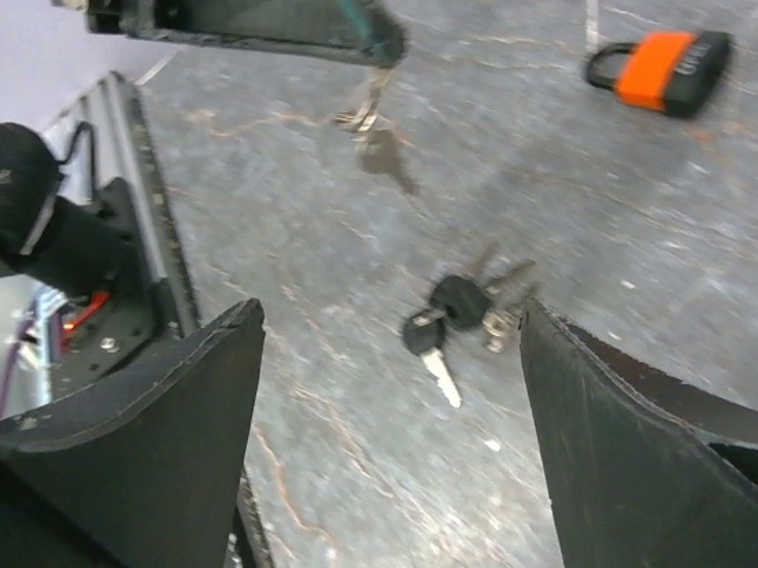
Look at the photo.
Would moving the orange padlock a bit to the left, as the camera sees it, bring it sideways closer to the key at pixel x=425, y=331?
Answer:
yes
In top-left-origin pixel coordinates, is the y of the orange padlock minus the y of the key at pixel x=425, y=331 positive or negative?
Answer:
negative
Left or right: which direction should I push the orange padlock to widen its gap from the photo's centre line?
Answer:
right
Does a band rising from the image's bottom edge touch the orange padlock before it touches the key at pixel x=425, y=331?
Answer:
no
